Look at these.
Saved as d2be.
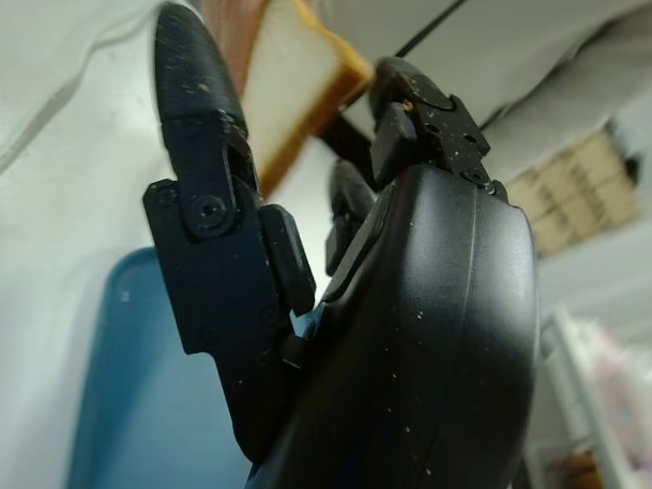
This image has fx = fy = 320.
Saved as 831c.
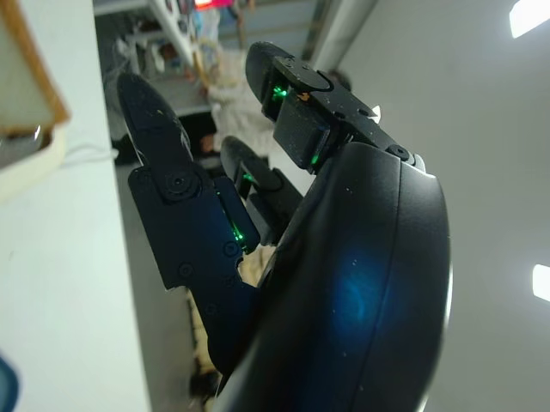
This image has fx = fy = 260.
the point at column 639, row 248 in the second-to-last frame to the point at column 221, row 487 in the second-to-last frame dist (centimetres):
437.6
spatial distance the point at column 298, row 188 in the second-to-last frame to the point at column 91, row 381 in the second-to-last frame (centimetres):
28.1
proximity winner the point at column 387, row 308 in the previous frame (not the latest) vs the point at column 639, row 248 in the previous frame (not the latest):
point at column 387, row 308 in the previous frame (not the latest)
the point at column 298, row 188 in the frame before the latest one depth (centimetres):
38.2
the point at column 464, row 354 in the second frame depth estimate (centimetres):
269.5
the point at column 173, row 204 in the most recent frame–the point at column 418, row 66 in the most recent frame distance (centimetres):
353.9
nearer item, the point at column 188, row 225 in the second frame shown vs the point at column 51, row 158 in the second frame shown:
point at column 188, row 225 in the second frame shown
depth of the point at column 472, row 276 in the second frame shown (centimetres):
250.8
